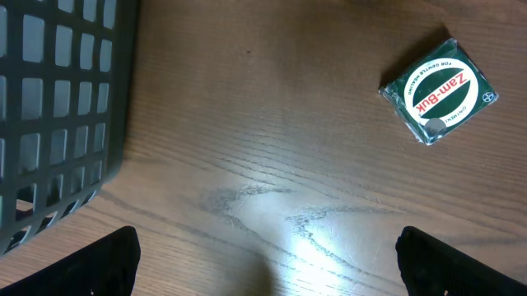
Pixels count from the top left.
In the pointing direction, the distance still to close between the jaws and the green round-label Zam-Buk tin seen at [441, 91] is 5.6 inches.
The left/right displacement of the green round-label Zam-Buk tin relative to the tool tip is 5.6 inches right.
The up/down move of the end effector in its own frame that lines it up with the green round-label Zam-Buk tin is 0.8 inches up.
